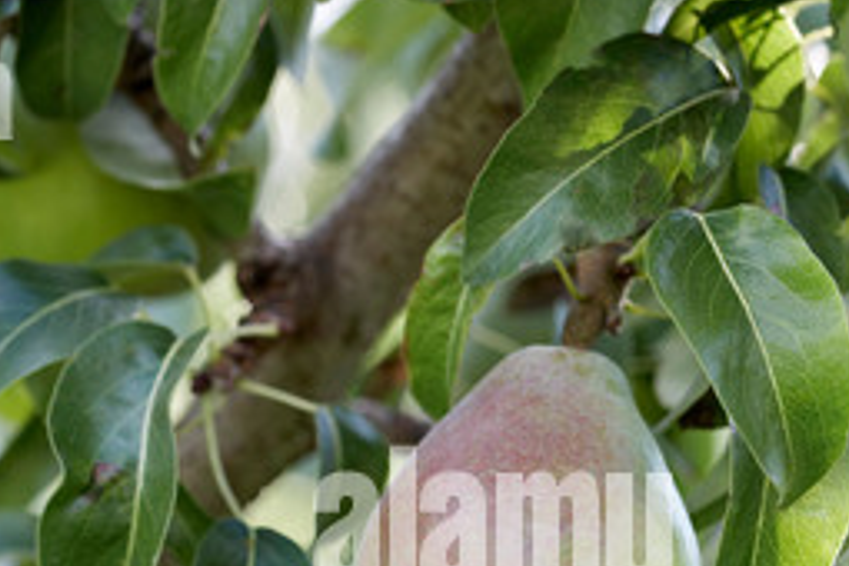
Prompt: dist the tree branch at (x=354, y=268) to the pear stem at (x=597, y=294)? Use a full sentence.
Response: In the real scene, the tree branch at (x=354, y=268) and the pear stem at (x=597, y=294) are separated by 5.0 in, point to point.

Prompt: Where along the depth axis is the tree branch at (x=354, y=268), counting from the camera? Use a full sentence.
Response: From the look of it, the tree branch at (x=354, y=268) is 29.5 in from the camera.

Prompt: For this image, is the green leaf at (x=111, y=484) less than 13 in away from the camera?
Response: no

Prompt: Determine the distance from the green leaf at (x=111, y=484) to the spot at pixel (x=451, y=304). Use a full sentence.
Response: From the green leaf at (x=111, y=484) to the spot at pixel (x=451, y=304) it is 3.1 in.

Prompt: What is the depth value of the spot at pixel (x=707, y=58)? Use a full sentence.
Response: The camera sees the spot at pixel (x=707, y=58) at a depth of 24.2 in.

